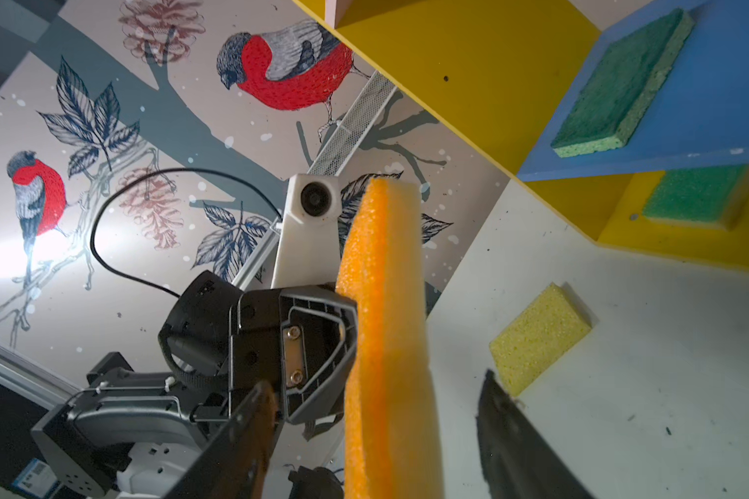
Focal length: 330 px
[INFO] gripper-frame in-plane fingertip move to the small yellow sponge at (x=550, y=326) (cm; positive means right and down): 21, 21
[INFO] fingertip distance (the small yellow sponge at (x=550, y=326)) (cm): 37
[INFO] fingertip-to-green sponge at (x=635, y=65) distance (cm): 32
